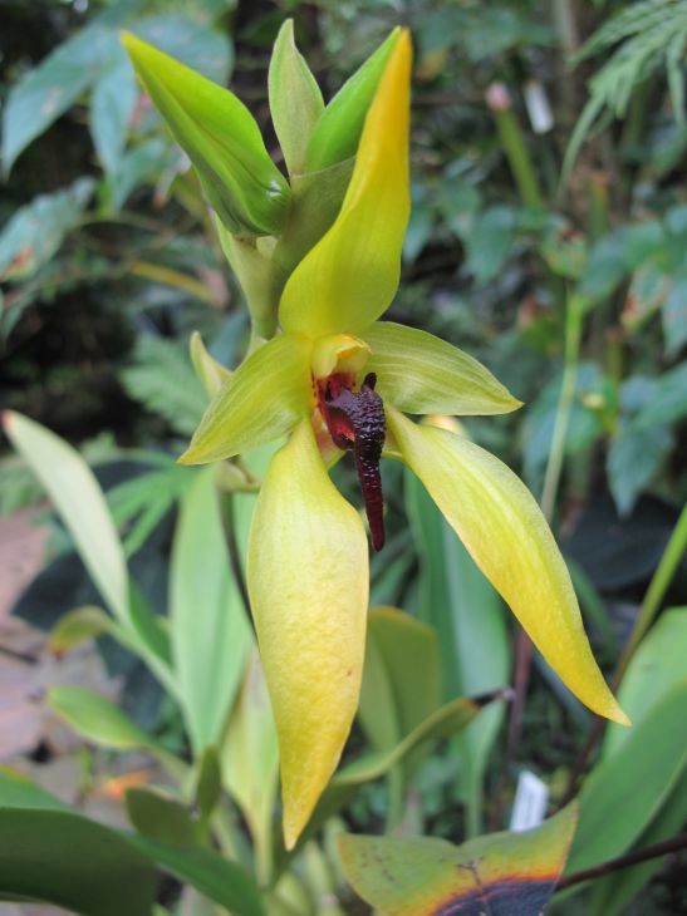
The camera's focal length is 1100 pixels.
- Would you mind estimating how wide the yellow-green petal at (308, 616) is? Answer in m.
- 0.015 meters
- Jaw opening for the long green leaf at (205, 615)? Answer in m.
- 0.018 meters
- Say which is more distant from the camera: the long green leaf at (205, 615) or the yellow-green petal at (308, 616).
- the long green leaf
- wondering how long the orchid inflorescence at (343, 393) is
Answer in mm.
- 120 millimeters
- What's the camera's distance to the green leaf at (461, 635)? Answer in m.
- 0.268 meters
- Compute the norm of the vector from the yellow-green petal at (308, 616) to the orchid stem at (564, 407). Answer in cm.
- 16.5 centimeters
